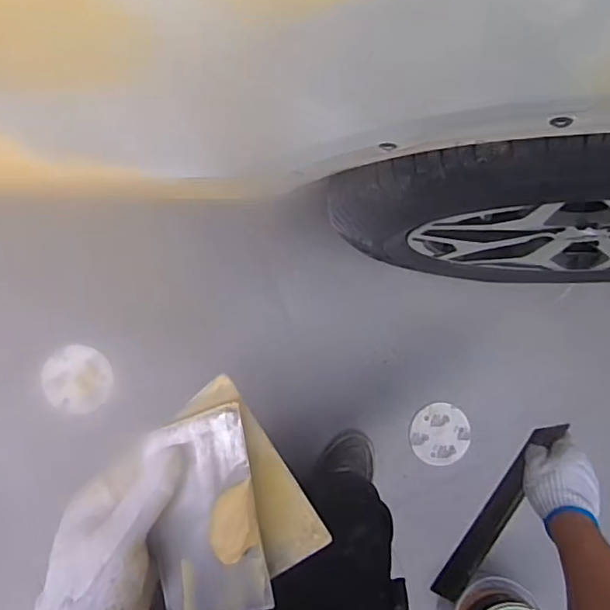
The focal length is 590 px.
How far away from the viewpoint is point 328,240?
3.619 ft

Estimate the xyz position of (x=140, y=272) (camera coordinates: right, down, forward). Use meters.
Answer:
(-0.303, -0.058, 1.111)

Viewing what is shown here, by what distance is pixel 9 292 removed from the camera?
1.08 meters

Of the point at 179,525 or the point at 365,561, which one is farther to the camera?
the point at 365,561

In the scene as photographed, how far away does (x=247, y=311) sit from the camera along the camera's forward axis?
45.03 inches

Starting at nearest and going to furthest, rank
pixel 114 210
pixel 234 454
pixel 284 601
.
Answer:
pixel 234 454 < pixel 284 601 < pixel 114 210

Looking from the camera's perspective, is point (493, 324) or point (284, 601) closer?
point (284, 601)

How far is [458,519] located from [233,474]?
2.842 ft

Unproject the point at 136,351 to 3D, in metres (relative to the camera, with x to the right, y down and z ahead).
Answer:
(-0.319, 0.091, 1.126)

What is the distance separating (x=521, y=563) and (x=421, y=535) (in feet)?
0.63

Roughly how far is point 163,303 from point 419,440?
0.55 m

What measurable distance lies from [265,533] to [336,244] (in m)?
0.77

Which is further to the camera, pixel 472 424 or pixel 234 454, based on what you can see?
pixel 472 424

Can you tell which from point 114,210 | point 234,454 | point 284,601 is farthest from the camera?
point 114,210

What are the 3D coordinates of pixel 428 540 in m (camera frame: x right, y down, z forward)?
(0.241, 0.458, 1.098)

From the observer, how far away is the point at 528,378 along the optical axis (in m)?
1.15

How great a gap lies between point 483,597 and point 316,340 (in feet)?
1.80

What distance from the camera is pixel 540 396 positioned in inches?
45.57

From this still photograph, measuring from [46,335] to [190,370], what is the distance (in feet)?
0.88

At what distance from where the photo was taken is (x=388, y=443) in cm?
113.1

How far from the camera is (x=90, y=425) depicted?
1.11 meters

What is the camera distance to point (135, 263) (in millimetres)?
1104

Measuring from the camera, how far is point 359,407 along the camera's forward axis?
44.72 inches
